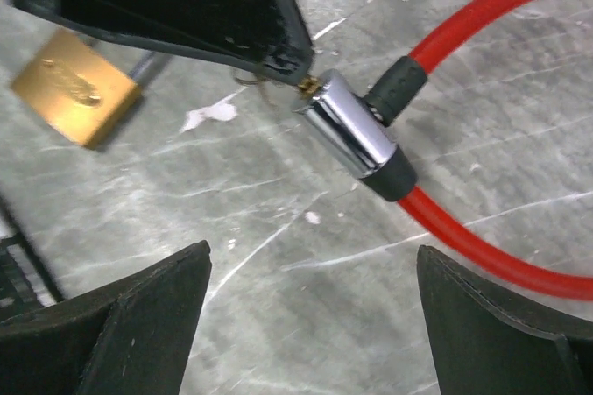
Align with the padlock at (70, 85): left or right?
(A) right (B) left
(B)
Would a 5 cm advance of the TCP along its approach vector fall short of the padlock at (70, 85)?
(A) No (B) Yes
(B)
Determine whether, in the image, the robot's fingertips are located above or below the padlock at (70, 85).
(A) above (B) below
(B)
